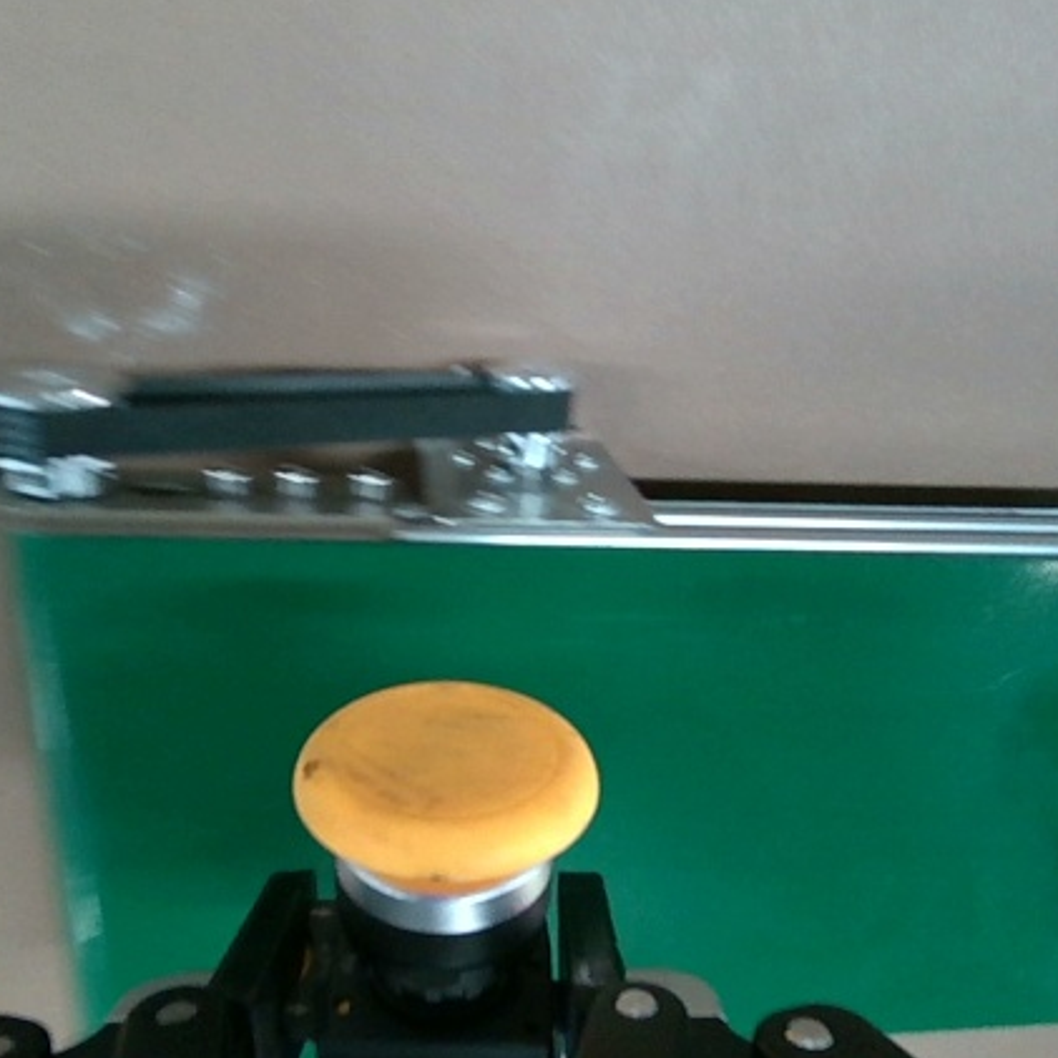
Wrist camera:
<question>How wide must the gripper open to fit around the yellow-capped button at pixel (443, 787)? Tell me briefly.</question>
<answer>About 3.8cm.</answer>
<question>How far back from the lens is the yellow-capped button at pixel (443, 787)? Tell me briefly.</question>
<answer>12.0cm or so.</answer>
